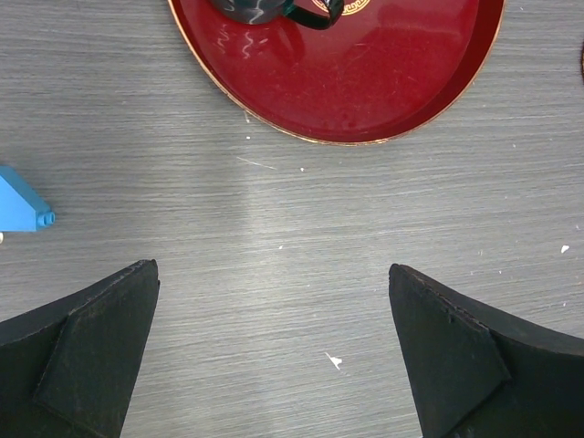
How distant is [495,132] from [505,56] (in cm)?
7.5

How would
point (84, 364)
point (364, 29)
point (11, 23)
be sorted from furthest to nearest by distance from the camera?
point (364, 29) > point (11, 23) > point (84, 364)

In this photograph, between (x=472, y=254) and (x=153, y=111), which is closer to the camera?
(x=153, y=111)

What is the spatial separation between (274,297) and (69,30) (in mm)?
279

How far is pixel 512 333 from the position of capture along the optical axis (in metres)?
0.081

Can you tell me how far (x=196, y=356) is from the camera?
0.353 metres

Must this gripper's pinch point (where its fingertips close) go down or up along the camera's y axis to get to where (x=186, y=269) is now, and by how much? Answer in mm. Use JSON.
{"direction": "down", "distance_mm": 26}

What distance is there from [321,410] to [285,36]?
0.351 m

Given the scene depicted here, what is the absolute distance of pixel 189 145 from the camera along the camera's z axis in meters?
0.333

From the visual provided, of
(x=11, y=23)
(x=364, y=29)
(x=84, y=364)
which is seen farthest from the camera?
(x=364, y=29)

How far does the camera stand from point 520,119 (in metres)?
0.406

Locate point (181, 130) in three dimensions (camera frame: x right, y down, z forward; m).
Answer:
(-0.094, -0.074, 0.330)

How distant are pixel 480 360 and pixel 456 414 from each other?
0.020m

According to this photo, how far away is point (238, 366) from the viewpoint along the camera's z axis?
14.31 inches

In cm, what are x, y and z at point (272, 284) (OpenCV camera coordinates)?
(-1.8, 6.0, 36.3)

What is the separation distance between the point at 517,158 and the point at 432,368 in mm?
373

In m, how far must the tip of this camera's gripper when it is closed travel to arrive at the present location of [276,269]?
0.215

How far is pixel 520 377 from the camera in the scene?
0.070m

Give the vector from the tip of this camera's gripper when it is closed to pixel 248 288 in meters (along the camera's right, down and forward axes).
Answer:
(-0.032, 0.045, 0.209)

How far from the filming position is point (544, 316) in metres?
0.440

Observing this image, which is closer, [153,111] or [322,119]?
[153,111]

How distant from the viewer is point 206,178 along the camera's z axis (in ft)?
1.113

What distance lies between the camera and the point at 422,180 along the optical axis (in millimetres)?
388

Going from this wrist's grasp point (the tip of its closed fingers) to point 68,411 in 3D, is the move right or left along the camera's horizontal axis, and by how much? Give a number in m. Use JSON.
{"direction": "left", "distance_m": 0.042}

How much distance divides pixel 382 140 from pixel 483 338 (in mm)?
281

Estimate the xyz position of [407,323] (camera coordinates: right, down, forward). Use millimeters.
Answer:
(37, 34, 129)

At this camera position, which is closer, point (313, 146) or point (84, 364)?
point (84, 364)
